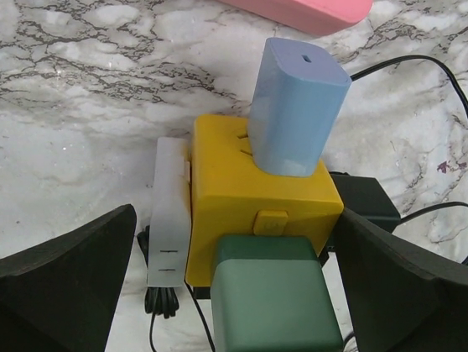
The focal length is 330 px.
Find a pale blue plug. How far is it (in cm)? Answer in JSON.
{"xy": [299, 105], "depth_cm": 11.7}
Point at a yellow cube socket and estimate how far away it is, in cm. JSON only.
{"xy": [228, 186], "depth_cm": 12.4}
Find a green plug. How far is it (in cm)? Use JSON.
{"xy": [274, 302], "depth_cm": 11.1}
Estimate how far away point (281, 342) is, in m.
0.103
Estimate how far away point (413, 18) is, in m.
0.204
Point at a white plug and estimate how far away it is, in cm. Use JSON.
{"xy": [169, 210], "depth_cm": 13.3}
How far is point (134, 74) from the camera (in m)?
0.179
